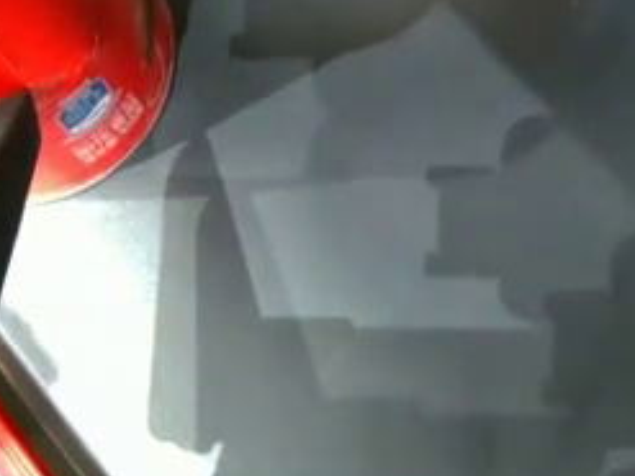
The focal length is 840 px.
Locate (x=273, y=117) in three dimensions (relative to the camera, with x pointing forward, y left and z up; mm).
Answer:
(200, 11, 29)

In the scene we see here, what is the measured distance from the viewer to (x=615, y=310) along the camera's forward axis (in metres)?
0.20

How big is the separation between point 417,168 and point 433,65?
0.03 m

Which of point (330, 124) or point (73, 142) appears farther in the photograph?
point (330, 124)

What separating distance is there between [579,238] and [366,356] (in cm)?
5.8

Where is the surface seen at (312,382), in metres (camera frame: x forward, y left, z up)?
(0.191, 0.001, -0.031)

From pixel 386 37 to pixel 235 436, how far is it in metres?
0.10

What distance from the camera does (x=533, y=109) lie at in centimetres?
20.5

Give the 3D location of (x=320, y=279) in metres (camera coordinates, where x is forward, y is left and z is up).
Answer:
(0.194, 0.000, -0.009)

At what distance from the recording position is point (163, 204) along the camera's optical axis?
0.20m

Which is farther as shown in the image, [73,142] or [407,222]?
[407,222]

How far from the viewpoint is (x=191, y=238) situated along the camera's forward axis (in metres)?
0.19

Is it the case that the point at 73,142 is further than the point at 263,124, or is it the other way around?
the point at 263,124

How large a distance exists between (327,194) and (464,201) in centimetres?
3.2

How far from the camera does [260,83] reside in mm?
201

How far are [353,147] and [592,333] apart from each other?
0.229ft

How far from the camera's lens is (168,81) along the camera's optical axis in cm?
19.5

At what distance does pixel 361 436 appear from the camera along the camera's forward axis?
189 millimetres

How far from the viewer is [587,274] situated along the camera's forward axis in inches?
7.82

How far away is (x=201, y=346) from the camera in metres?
0.19

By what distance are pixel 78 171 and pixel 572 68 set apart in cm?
12.2
